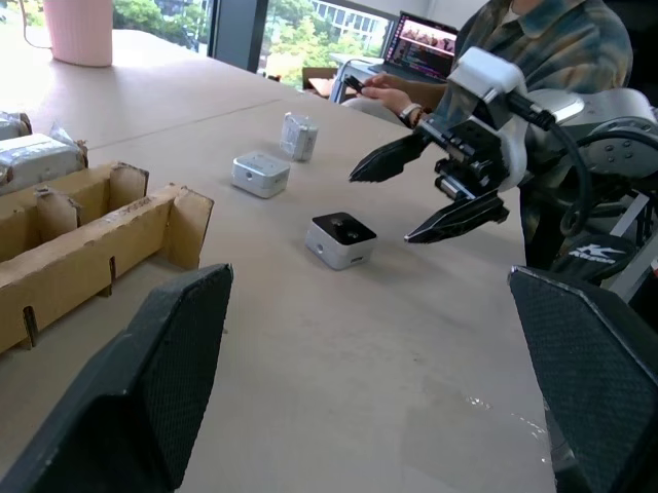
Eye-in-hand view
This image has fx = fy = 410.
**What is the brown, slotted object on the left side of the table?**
It is a cardboard divider or open cardboard holder.

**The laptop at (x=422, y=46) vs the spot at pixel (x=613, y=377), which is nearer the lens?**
The spot at pixel (x=613, y=377) is the nearer one.

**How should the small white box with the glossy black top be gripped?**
Gently, by its opposite sides.

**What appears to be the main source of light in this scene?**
Daylight entering through the large windows appears to be the main source of light.

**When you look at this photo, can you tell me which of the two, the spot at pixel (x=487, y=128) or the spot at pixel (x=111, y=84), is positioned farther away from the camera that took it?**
The spot at pixel (x=111, y=84).

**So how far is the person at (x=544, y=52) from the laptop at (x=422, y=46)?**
~0.331 m

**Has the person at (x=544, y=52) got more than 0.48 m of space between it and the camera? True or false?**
True

